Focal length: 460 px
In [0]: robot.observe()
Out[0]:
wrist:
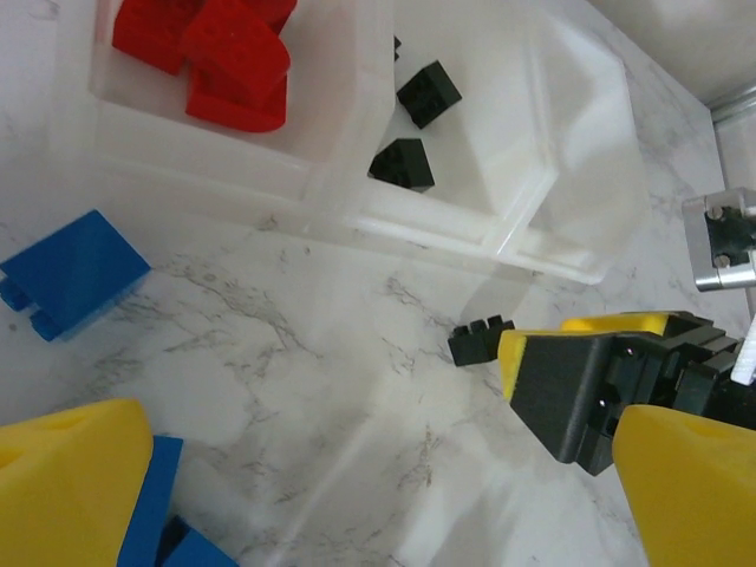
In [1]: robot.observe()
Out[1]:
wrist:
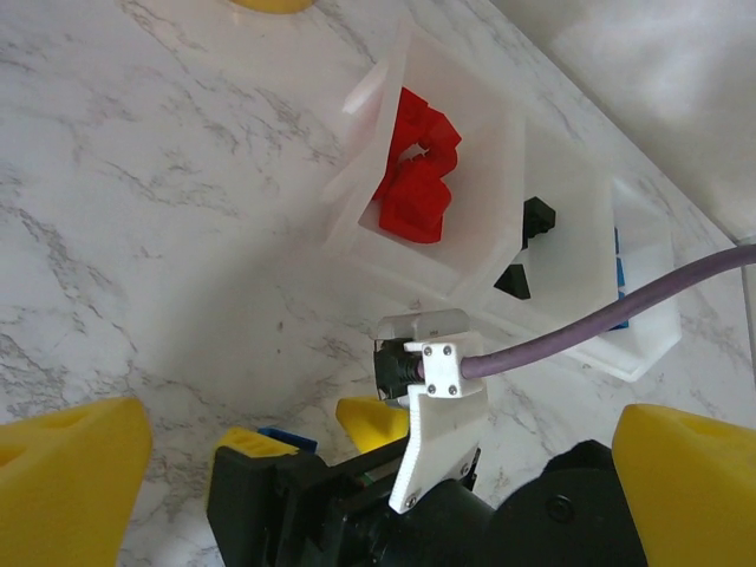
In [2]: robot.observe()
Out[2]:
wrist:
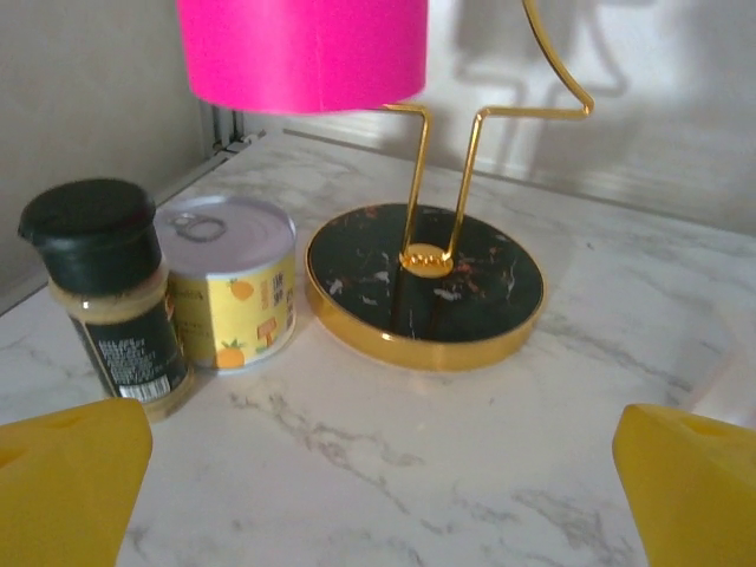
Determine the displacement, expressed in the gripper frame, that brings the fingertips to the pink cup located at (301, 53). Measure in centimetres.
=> 2.3 cm to the left, 6.5 cm up, 7.5 cm forward
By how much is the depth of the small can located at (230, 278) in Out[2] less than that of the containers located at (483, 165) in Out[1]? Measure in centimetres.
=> 16.9 cm
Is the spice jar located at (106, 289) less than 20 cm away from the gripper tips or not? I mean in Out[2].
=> yes
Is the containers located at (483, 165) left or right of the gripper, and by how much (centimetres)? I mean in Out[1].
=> 8.1 cm to the right
